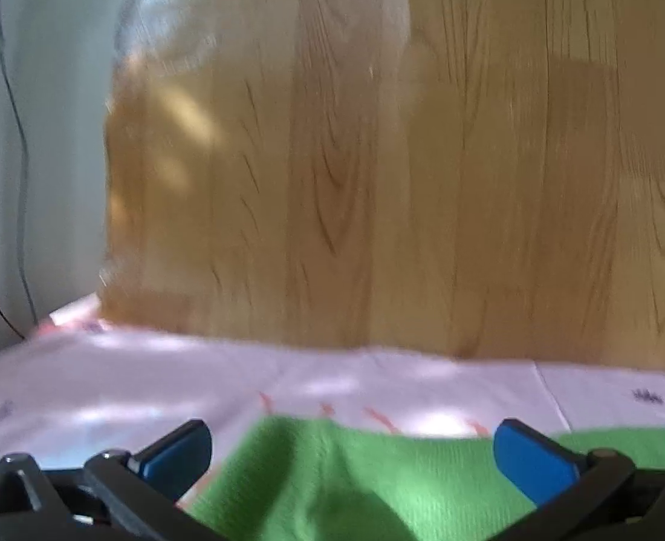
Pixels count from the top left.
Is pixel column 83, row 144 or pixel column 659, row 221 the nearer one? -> pixel column 659, row 221
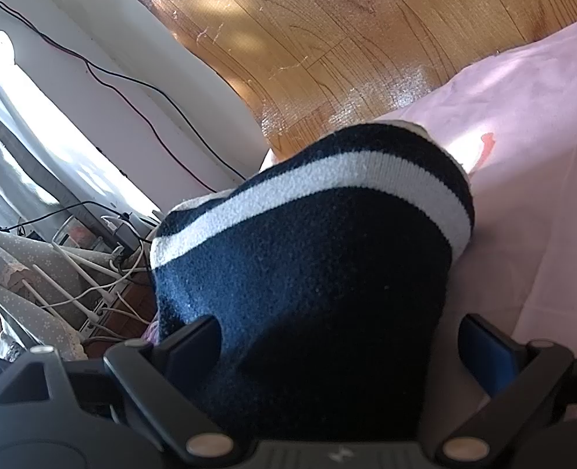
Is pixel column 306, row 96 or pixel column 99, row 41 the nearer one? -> pixel column 306, row 96
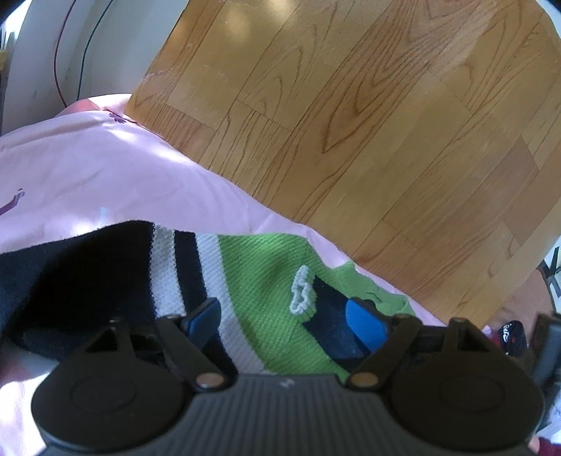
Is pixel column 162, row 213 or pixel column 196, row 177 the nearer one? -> pixel column 162, row 213
